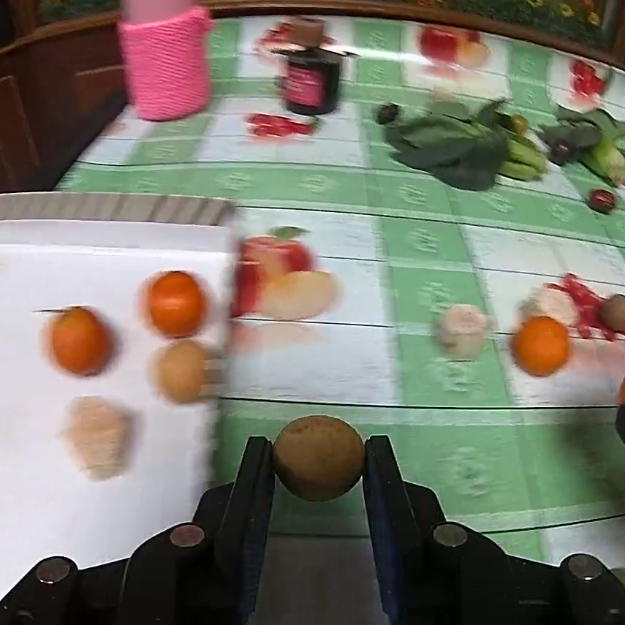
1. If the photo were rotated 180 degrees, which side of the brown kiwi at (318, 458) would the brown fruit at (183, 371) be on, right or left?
Right
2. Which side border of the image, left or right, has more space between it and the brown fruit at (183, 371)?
Right
